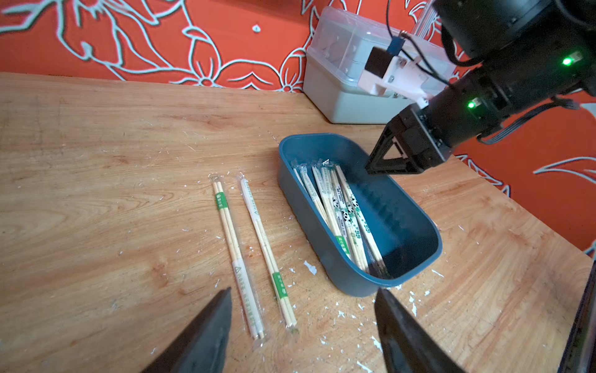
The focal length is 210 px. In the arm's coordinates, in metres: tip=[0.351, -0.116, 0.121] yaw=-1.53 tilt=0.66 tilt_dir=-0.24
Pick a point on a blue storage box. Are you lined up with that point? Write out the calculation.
Blue storage box: pixel (404, 231)
Where the gripper would land if lowered straight down: (271, 247)
Offset right in the picture ≈ 0.202 m
Offset up in the picture ≈ 0.014 m
Picture right, in the arm's axes = (cos(yaw), sin(yaw)) = (cos(-1.53), sin(-1.53)) = (0.041, -0.999)
Picture up, in the arm's axes = (-sin(yaw), cos(yaw)) = (0.999, 0.041)
Move = offset right * picture right + offset up * picture up = 0.202 * (0.041, -0.999) + 0.014 * (0.999, 0.041) = (0.022, -0.201) m
Goal = tip + move = (0.351, -0.116) + (0.022, -0.201) = (0.373, -0.317) m
Distance to move = sqrt(0.022^2 + (-0.201)^2) = 0.202 m
Lined up (within 0.02 m)? 0.202 >= 0.02, so no
